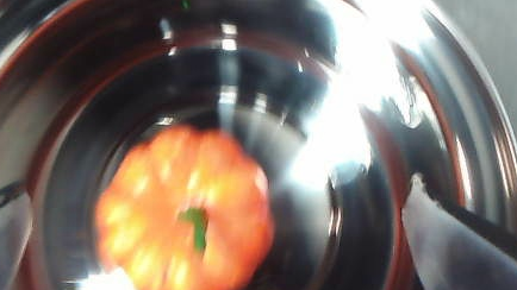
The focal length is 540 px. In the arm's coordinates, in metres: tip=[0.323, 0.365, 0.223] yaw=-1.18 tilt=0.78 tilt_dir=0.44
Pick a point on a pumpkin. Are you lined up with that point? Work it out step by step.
Pumpkin: pixel (184, 218)
Going straight down, the gripper lands at: (226, 246)
Offset right in the picture ≈ -0.018 m
Offset up in the picture ≈ 0.012 m
Picture right, in the arm's axes = (cos(yaw), sin(yaw)) = (cos(-1.18), sin(-1.18)) = (0.381, -0.925)
Picture up, in the arm's axes = (-sin(yaw), cos(yaw)) = (0.925, 0.381)
Move = offset right × picture right + offset up × picture up = -0.018 × (0.381, -0.925) + 0.012 × (0.925, 0.381) = (0.004, 0.021) m
Goal = tip + move = (0.323, 0.365) + (0.004, 0.021) = (0.327, 0.386) m
Length of the move = √(0.004² + 0.021²) = 0.021 m
Lined up (within 0.02 m)? 0.021 ≥ 0.02, so no
